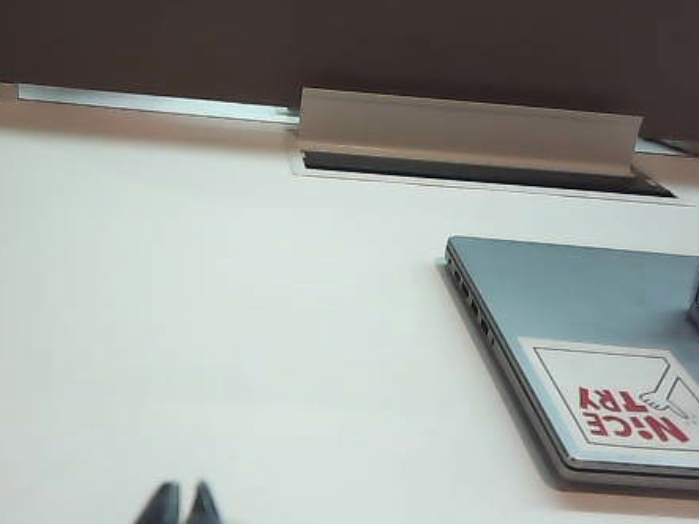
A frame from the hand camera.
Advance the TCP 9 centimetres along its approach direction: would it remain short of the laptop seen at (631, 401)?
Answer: Yes.
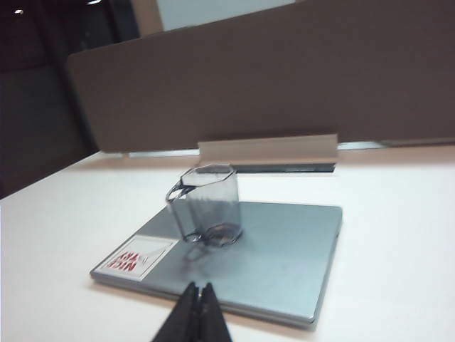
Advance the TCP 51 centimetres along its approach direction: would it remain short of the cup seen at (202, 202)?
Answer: No.
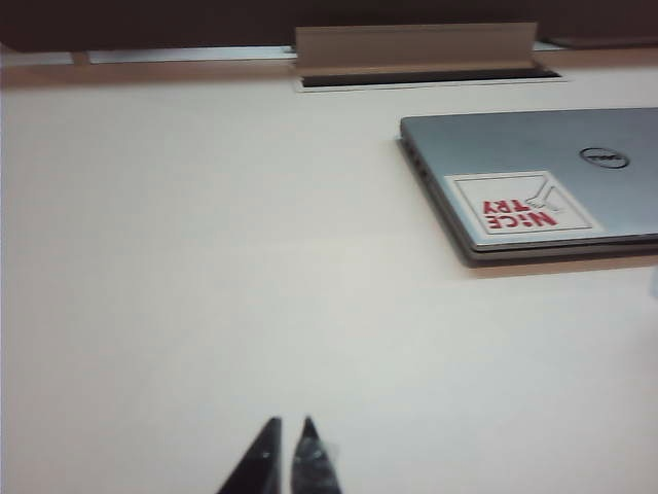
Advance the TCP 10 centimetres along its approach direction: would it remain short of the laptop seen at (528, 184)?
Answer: Yes.
